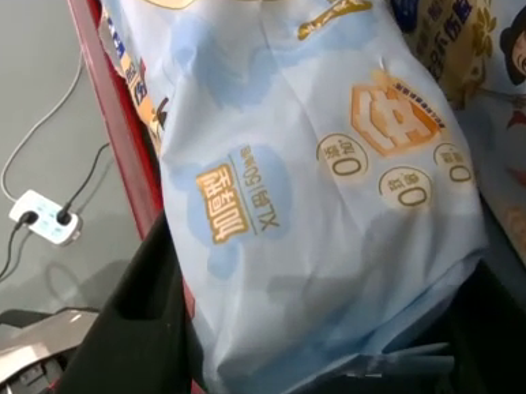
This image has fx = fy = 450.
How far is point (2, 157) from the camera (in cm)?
126.8
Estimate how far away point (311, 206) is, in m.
0.082
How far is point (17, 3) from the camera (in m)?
1.456
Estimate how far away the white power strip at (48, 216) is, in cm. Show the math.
Actual size: about 9.2 cm
Edge pixels: (38, 235), (55, 204)
Size in the image = sqrt((55 - 38)^2 + (235 - 204)^2) = 35 px
Distance = focal length * actual size / size in the image = 450 * 9.2 / 35 = 118.3 cm
